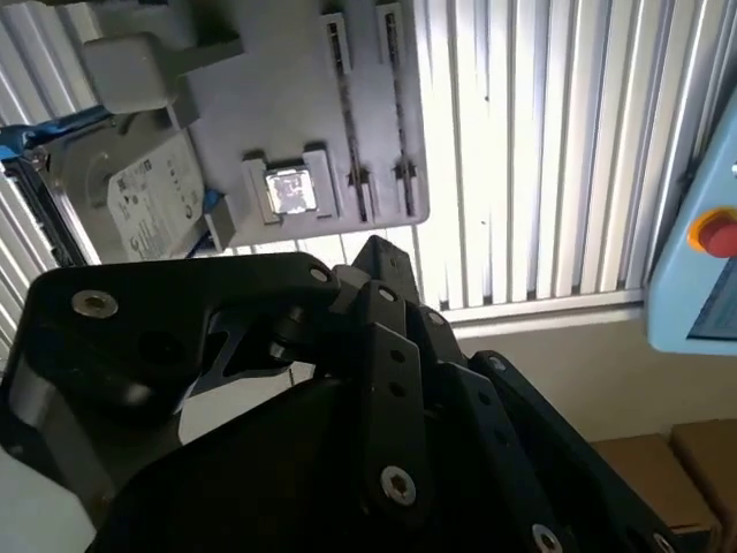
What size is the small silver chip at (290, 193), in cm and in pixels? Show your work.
Real size ~ 3.4 cm
Edge pixels: (287, 169), (294, 214)
Size in the image = sqrt((294 - 287)**2 + (214 - 169)**2) = 46 px
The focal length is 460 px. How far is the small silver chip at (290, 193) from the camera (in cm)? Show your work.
Distance from the camera = focal length * real size / size in the image = 460 * 3.4 / 46 = 34.0 cm
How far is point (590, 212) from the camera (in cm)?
37.2
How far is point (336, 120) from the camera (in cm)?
32.8
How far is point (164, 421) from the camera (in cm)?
7.1
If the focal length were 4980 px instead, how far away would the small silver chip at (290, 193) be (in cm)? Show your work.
Distance from the camera = focal length * real size / size in the image = 4980 * 3.4 / 46 = 368.1 cm
